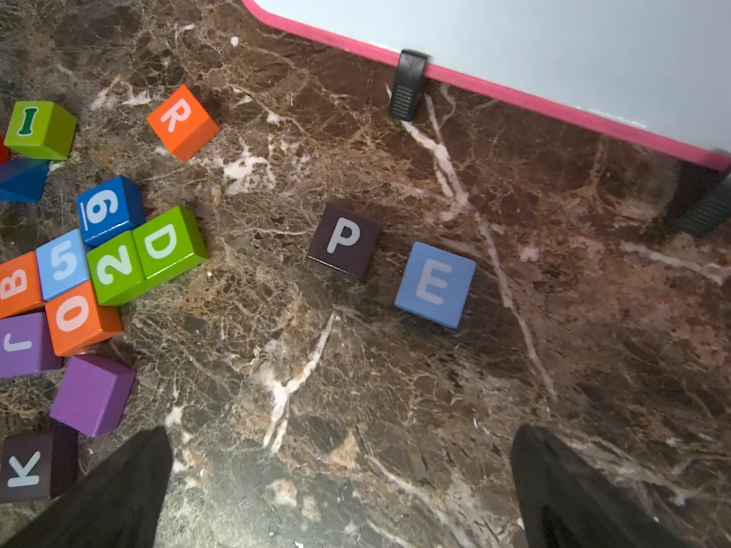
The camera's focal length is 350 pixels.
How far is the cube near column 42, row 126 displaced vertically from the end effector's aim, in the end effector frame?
0.053 m up
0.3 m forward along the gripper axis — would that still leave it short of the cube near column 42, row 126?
No
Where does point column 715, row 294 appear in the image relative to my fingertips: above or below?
Above
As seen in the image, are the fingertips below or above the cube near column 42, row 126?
Below
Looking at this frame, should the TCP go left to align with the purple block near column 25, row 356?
Yes
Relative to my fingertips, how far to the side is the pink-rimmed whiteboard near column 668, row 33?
0.123 m right
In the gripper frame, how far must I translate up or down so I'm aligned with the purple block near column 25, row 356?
0.047 m down
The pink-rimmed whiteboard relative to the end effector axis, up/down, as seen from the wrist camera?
0.096 m up
